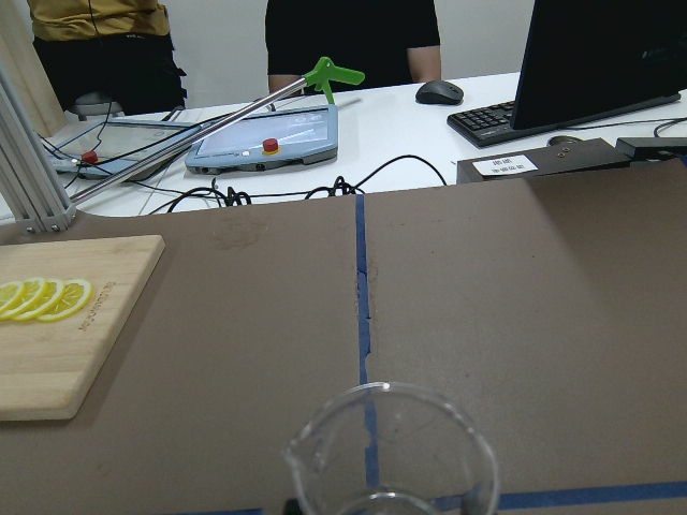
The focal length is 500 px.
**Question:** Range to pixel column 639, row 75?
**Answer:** The scene depth at pixel column 639, row 75 is 26.0 inches.

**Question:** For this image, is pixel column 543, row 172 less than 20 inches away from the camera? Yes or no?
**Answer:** no

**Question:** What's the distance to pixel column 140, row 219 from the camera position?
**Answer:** Relative to the camera, pixel column 140, row 219 sits at a depth of 25.1 inches.

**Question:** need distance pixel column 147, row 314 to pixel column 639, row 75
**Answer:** Measured point to point, pixel column 147, row 314 and pixel column 639, row 75 are 26.9 inches apart.

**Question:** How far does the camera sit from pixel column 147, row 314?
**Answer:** The camera is separated from pixel column 147, row 314 by 19.5 inches.

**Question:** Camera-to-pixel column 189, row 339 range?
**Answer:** The range from the camera to pixel column 189, row 339 is 18.1 inches.

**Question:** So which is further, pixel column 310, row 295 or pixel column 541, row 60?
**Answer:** Of the two, pixel column 310, row 295 and pixel column 541, row 60, the farther is pixel column 541, row 60.

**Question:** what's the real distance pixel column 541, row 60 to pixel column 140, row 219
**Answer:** The straight-line distance between pixel column 541, row 60 and pixel column 140, row 219 is 21.0 inches.

